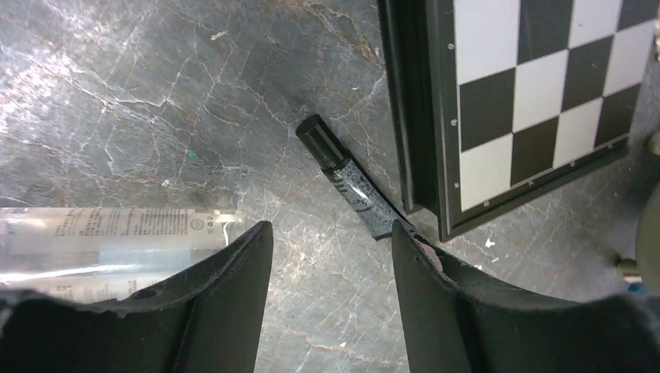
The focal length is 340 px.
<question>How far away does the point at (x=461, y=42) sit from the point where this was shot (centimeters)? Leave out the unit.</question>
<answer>14.8</answer>
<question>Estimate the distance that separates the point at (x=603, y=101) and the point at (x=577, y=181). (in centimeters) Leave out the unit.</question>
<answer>10.9</answer>
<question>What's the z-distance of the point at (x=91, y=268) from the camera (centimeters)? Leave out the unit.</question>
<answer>12.9</answer>
